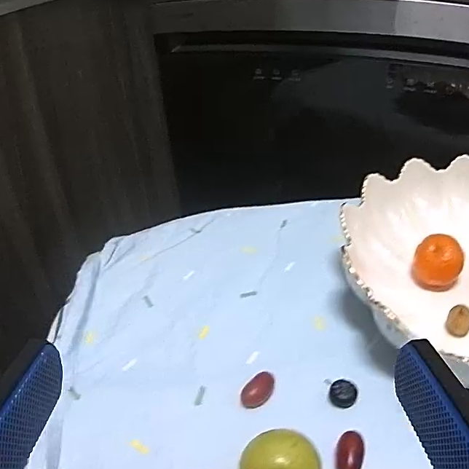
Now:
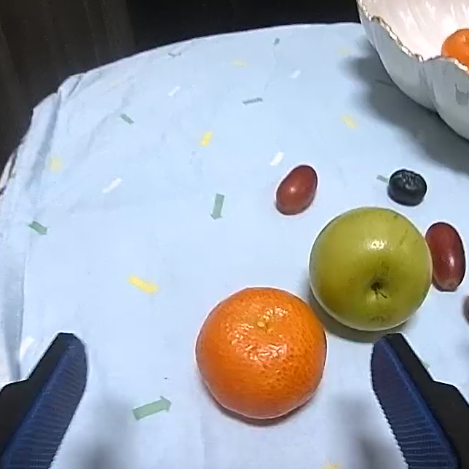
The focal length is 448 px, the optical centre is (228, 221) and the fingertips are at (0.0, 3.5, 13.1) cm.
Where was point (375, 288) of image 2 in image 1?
out of view
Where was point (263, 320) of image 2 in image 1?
out of view
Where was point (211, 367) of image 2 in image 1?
out of view
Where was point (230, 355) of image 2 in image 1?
out of view
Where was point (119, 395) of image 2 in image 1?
out of view
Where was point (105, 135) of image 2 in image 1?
[129, 315]
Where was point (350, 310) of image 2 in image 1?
out of view
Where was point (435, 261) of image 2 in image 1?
[336, 461]
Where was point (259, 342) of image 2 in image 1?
out of view
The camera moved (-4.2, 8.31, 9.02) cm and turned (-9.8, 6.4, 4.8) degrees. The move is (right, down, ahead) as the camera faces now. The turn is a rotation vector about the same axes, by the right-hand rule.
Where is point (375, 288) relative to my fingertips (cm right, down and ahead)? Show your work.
Match in image 1: out of view, so can't triangulate
Depth ≈ 15.3 cm
Right of the camera ≈ 5.3 cm
Down from the camera ≈ 2.4 cm
Offset = (right, down, depth) - fingertips = (5.3, 2.4, 15.3) - (0.0, 3.5, 13.1) = (5.3, -1.1, 2.2) cm
If I closed now, would that point be between the fingertips? no
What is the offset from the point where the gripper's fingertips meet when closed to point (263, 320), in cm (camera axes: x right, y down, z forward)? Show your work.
Match in image 1: out of view, so can't triangulate
Depth ≈ 14.1 cm
Right of the camera = (x - centre x) × depth / focal length = (263 - 228) × 14.1 / 448 = 1.1 cm
Down from the camera = (y - centre y) × depth / focal length = (320 - 221) × 14.1 / 448 = 3.1 cm
Offset = (right, down, depth) - fingertips = (1.1, 3.1, 14.1) - (0.0, 3.5, 13.1) = (1.1, -0.4, 1.0) cm
If I closed now, would that point be between the fingertips? maybe
